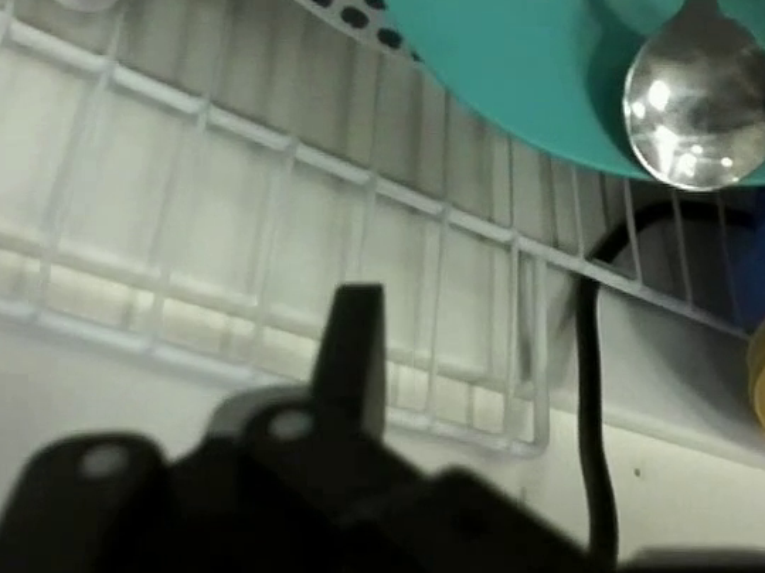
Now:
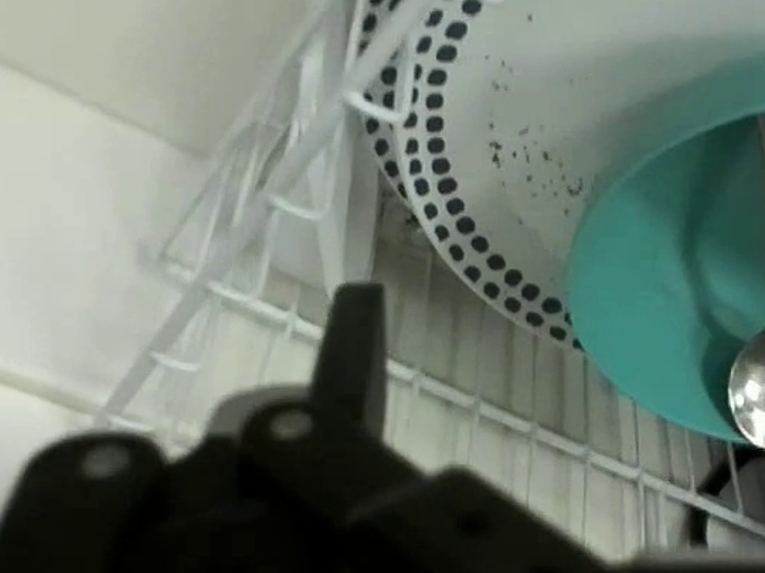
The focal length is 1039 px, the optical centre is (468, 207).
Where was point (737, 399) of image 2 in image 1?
[635, 114]
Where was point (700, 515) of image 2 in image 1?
[589, 285]
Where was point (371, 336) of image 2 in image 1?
on the gripper
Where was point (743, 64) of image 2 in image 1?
out of view
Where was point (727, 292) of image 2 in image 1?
out of view
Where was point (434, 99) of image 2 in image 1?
out of view
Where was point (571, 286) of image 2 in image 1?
out of view
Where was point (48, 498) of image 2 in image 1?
on the gripper
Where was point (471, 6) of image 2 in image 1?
out of view
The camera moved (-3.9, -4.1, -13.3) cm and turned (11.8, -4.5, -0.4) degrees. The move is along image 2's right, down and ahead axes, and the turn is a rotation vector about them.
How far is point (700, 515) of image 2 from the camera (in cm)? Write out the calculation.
In image 1: (589, 285)
Lens distortion: small
With the camera's turn undone = (589, 285) rotated by (-11.8, 4.5, 0.4) degrees = (678, 511)
Parallax in x = 678 − 700 = -22 px
Pixels from centre = 678 − 468 = 210 px
Depth = (focal length × move right − pixels from centre × move ahead) ÷ parallax = (1039 × (-3.9) − 210 × (-13.3)) ÷ (-22) = (-4052.1 − (-2793)) ÷ (-22) = -1259.1 ÷ (-22) = 57.2 cm
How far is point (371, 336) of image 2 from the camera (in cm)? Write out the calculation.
In image 1: it moves with the camera, so can't triangulate
Depth ≈ 13.9 cm
